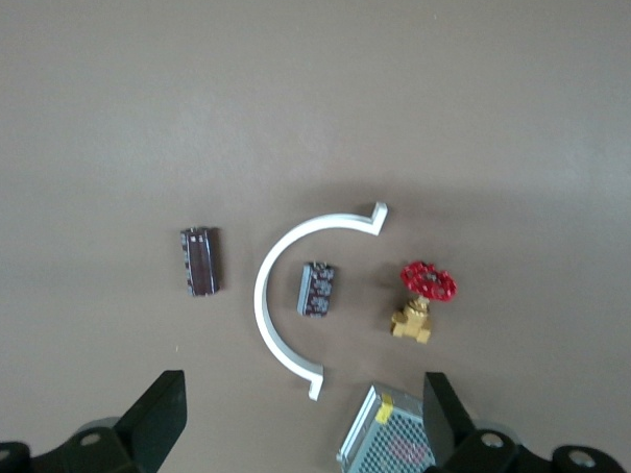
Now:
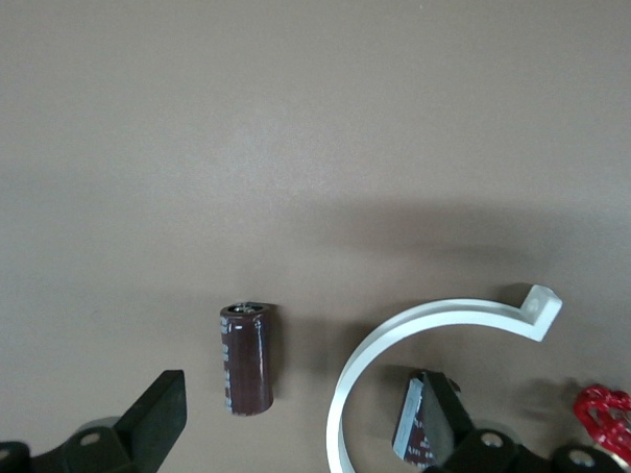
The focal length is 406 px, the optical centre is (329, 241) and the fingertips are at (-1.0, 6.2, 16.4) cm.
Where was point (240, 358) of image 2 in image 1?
[195, 259]
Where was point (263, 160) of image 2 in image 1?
[202, 131]
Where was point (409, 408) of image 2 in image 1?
[304, 283]
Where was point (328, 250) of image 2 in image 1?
[248, 189]
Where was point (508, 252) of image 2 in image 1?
[362, 183]
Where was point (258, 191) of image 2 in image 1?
[200, 152]
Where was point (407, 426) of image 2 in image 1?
[303, 294]
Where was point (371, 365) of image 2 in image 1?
[280, 257]
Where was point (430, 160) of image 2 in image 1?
[310, 127]
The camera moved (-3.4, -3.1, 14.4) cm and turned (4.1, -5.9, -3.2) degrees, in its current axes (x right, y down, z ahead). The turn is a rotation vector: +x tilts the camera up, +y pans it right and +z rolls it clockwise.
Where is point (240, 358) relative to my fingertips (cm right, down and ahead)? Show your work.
In image 1: (195, 259)
Lens distortion: small
Without the rotation = (195, 259) rotated by (-4.1, 5.9, 3.2) degrees = (238, 281)
Parallax in y = 281 - 358 = -77 px
Pixels from centre = 281 - 241 = 40 px
Depth = (focal length · move down - pixels from centre · move ahead) / parallax = (406 · (-3.1) - 40 · 14.4) / (-77) = (-1258.6 - 576) / (-77) = -1834.6 / (-77) = 23.8 cm
Right of the camera = (x - centre x) · depth / focal length = (240 - 329) · 23.8 / 406 = -5.2 cm
Down from the camera = (y - centre y) · depth / focal length = (358 - 241) · 23.8 / 406 = 6.9 cm
From the fingertips = (right, down, depth) - fingertips = (-5.2, 6.9, 23.8) - (-1.0, 6.2, 16.4) = (-4.2, 0.7, 7.4) cm
If I closed now, would that point be between the fingertips? no
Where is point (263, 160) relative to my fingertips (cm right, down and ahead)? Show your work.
In image 1: (202, 131)
Lens distortion: small
Without the rotation = (202, 131) rotated by (-4.1, 5.9, 3.2) degrees = (254, 159)
Parallax in x = 254 - 263 = -9 px, too small to triangulate
Estimated depth ≈ 25.2 cm
Right of the camera = (x - centre x) · depth / focal length = (263 - 329) · 25.2 / 406 = -4.1 cm
Down from the camera = (y - centre y) · depth / focal length = (160 - 241) · 25.2 / 406 = -5.0 cm
From the fingertips = (right, down, depth) - fingertips = (-4.1, -5.0, 25.2) - (-1.0, 6.2, 16.4) = (-3.1, -11.2, 8.8) cm
If I closed now, would that point be between the fingertips? no
